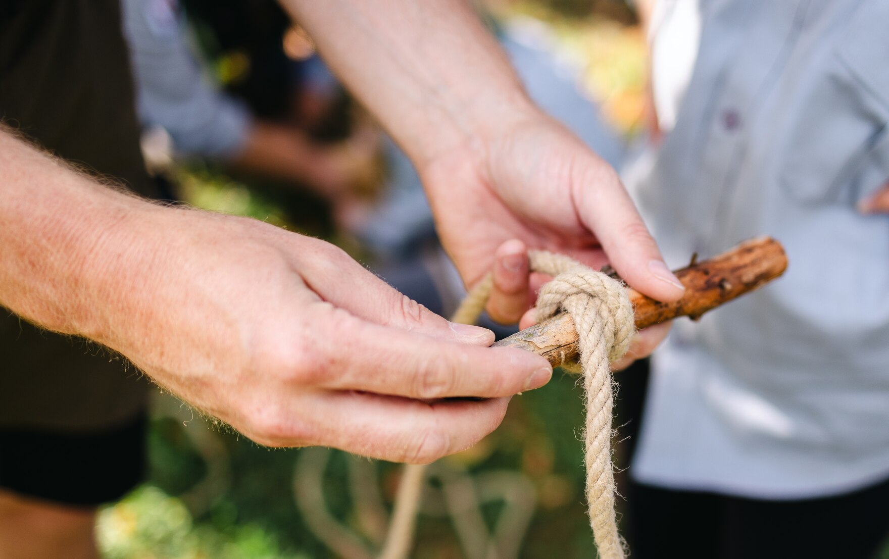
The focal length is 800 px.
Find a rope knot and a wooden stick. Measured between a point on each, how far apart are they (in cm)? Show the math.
Rope knot: at (586, 300), depth ≈ 28.4 cm
Wooden stick: at (651, 312), depth ≈ 31.0 cm
Difference in the image plane ≈ 3.0 cm
Depth difference = 31.0 − 28.4 = 2.6 cm
Straight-line distance = √(difference in the image plane² + depth difference²) = √(3.0² + 2.6²) = 4.0 cm
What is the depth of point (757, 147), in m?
0.352
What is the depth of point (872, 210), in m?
0.343
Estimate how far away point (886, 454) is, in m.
0.374
